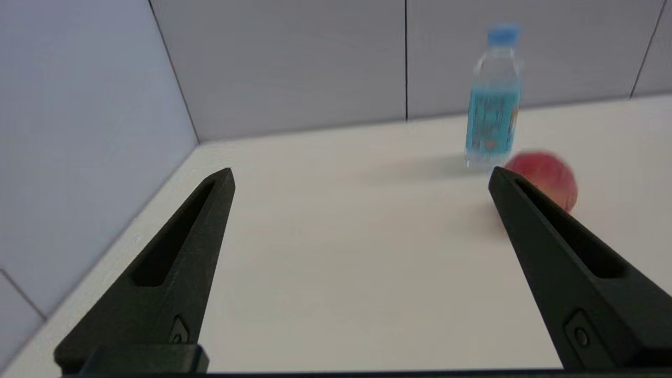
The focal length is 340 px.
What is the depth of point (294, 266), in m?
0.342
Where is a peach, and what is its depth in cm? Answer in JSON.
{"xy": [546, 177], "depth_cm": 31.2}
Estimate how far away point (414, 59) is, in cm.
57.9
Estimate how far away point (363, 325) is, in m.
0.274
